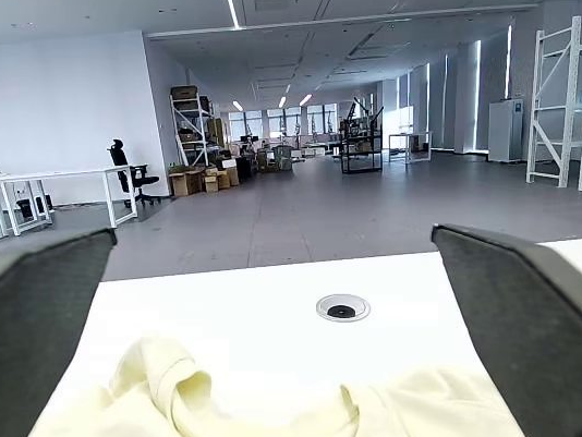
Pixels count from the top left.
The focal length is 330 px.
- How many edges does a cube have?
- Twelve edges
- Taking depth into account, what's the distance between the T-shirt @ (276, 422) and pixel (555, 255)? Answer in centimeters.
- A string stretched from the T-shirt @ (276, 422) to pixel (555, 255) would measure 23.6cm.
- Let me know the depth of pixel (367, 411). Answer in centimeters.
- In camera coordinates, pixel (367, 411) has a depth of 24.0cm.
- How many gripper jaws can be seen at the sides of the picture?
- Two
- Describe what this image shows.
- Two dark gripper jaws frame a white tabletop with pale yellow fabric on it, in a large open room with desks, shelves and boxes in the background.
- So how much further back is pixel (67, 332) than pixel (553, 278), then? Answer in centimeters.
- Behind pixel (553, 278), at a greater camera distance, sits pixel (67, 332), by 2.0cm.
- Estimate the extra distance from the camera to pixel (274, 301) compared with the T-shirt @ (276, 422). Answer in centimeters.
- Seen from the camera, pixel (274, 301) lies further off than the T-shirt @ (276, 422) by about 19.8cm.
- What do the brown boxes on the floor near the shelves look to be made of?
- They look to be made of cardboard.
